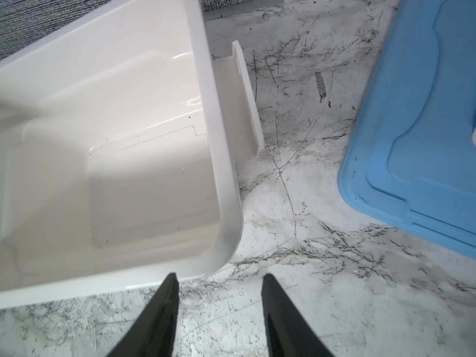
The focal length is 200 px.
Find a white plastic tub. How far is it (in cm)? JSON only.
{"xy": [96, 201], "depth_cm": 36.6}
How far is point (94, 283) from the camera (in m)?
0.139
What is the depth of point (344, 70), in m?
0.288
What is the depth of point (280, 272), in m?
0.264
